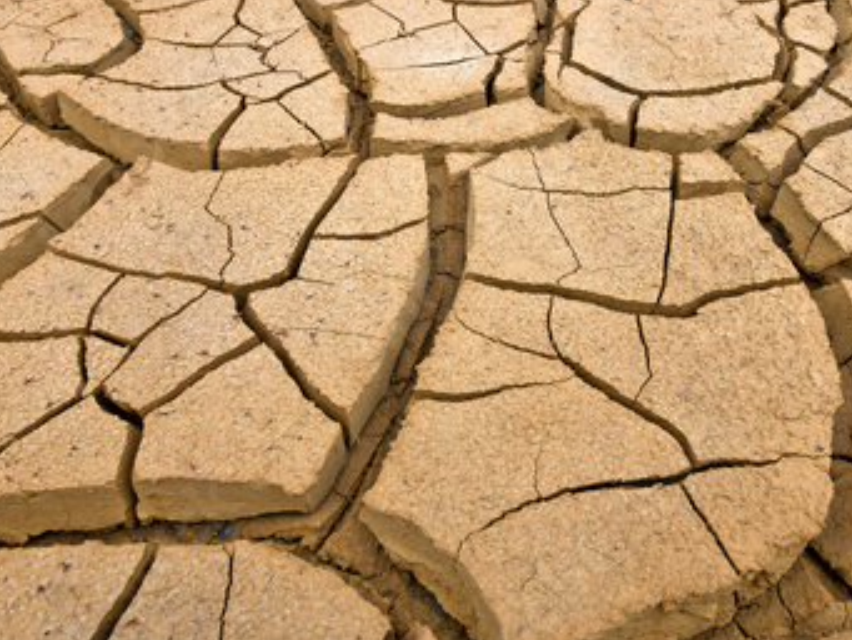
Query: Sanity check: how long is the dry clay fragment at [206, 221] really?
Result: The overall length of the dry clay fragment at [206, 221] works out to 0.200m.
